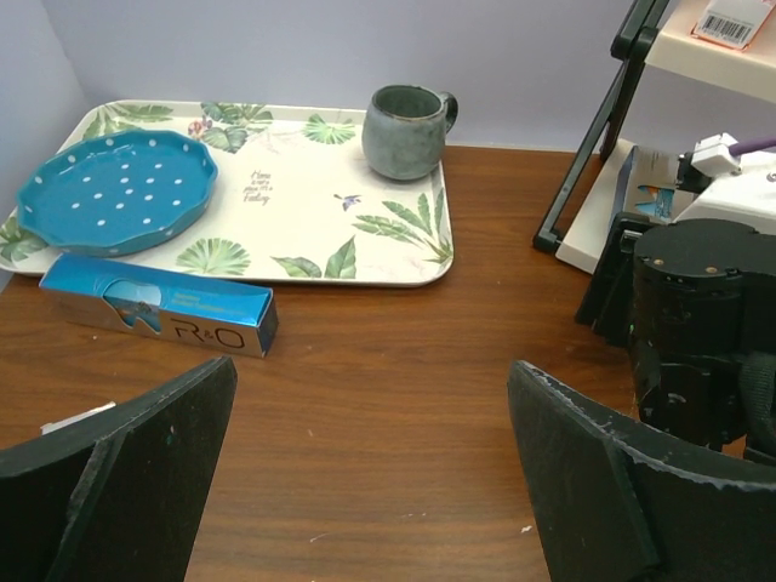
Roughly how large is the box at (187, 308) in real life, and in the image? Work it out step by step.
Physical span ≈ 19.5 cm
Edge pixels: (40, 282), (276, 325)
Span in pixels = √((276 − 40)² + (325 − 282)²) = 240 px
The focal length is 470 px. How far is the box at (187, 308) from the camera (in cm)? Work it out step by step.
Distance = focal length × physical span / span in pixels = 470 × 19.5 / 240 = 38.2 cm
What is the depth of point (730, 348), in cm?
22.2
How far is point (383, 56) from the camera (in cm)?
58.5
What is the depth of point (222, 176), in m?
0.550
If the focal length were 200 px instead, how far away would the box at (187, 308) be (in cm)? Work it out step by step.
Distance = focal length × physical span / span in pixels = 200 × 19.5 / 240 = 16.2 cm
